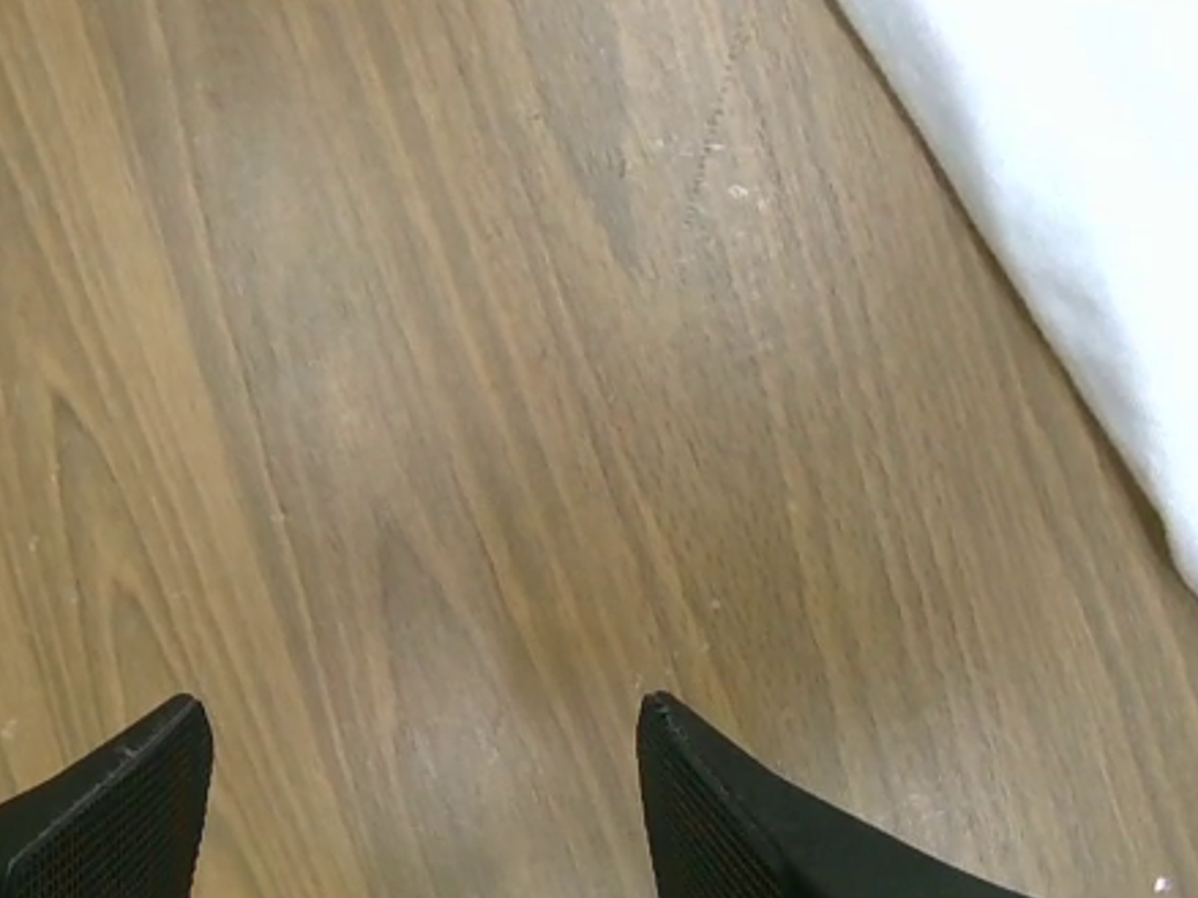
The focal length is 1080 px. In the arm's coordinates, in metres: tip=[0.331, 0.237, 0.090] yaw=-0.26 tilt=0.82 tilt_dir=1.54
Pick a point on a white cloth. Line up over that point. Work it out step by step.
White cloth: pixel (1112, 80)
Going straight down, the gripper lands at: (516, 647)
Offset right in the picture ≈ 0.105 m
Offset up in the picture ≈ 0.100 m
Picture right, in the arm's axes = (cos(yaw), sin(yaw)) = (cos(-0.26), sin(-0.26)) = (0.966, -0.257)
Picture up, in the arm's axes = (-sin(yaw), cos(yaw)) = (0.257, 0.966)
Move = offset right × picture right + offset up × picture up = 0.105 × (0.966, -0.257) + 0.100 × (0.257, 0.966) = (0.127, 0.070) m
New position = tip + move = (0.331, 0.237) + (0.127, 0.070) = (0.458, 0.307) m
Distance to move = √(0.127² + 0.070²) = 0.145 m
Lined up to begin with (within 0.02 m)? 0.145 ≥ 0.02, so no
